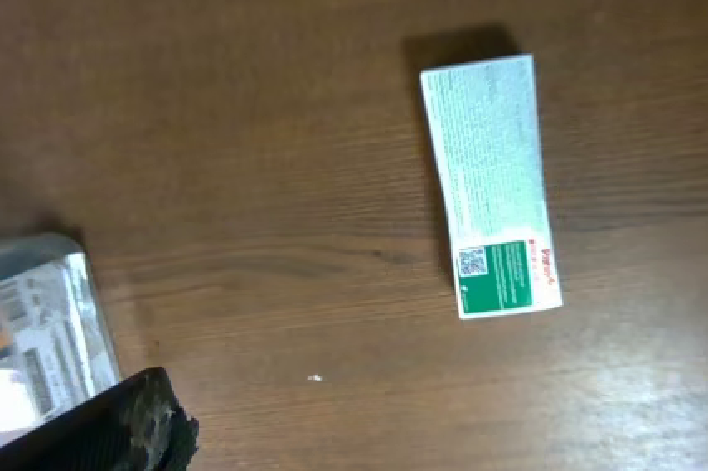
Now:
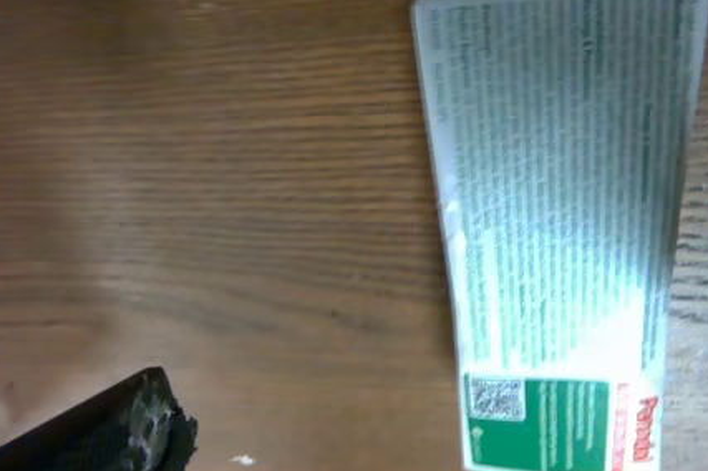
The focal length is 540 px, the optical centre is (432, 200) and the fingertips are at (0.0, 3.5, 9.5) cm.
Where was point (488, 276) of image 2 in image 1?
[461, 190]
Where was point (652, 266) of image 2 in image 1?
[533, 175]
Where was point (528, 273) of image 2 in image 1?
[479, 185]
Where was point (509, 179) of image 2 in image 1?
[465, 142]
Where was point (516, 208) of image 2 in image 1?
[470, 154]
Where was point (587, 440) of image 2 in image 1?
[520, 280]
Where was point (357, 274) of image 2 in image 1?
[391, 225]
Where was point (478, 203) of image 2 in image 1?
[453, 154]
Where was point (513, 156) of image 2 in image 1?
[466, 131]
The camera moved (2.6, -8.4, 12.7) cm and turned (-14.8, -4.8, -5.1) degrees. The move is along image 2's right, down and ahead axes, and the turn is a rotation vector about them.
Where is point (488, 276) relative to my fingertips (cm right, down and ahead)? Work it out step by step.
Match in image 1: (461, 190)
Lens distortion: small
Corrected for the turn = (461, 190) rotated by (14.8, 4.8, 5.1) degrees = (516, 51)
Parallax in y = 51 - 276 = -225 px
Pixels from centre = 51 - 200 = -149 px
Depth = (focal length * move down - pixels from centre * move ahead) / parallax = (540 * (-8.4) - (-149) * 12.7) / (-225) = (-4536 - (-1892.3)) / (-225) = -2643.7 / (-225) = 11.7 cm
Right of the camera = (x - centre x) * depth / focal length = (488 - 432) * 11.7 / 540 = 1.2 cm
Down from the camera = (y - centre y) * depth / focal length = (276 - 200) * 11.7 / 540 = 1.6 cm
From the fingertips = (right, down, depth) - fingertips = (1.2, 1.6, 11.7) - (0.0, 3.5, 9.5) = (1.2, -1.9, 2.2) cm
Between the fingers? no
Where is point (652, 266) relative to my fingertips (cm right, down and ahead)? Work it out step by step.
Match in image 1: (533, 175)
Lens distortion: small
Corrected for the turn = (533, 175) rotated by (14.8, 4.8, 5.1) degrees = (595, 40)
Parallax in y = 40 - 266 = -226 px
Pixels from centre = 40 - 200 = -160 px
Depth = (focal length * move down - pixels from centre * move ahead) / parallax = (540 * (-8.4) - (-160) * 12.7) / (-226) = (-4536 - (-2032)) / (-226) = -2504 / (-226) = 11.1 cm
Right of the camera = (x - centre x) * depth / focal length = (652 - 432) * 11.1 / 540 = 4.5 cm
Down from the camera = (y - centre y) * depth / focal length = (266 - 200) * 11.1 / 540 = 1.4 cm
From the fingertips = (right, down, depth) - fingertips = (4.5, 1.4, 11.1) - (0.0, 3.5, 9.5) = (4.5, -2.1, 1.6) cm
Between the fingers? no
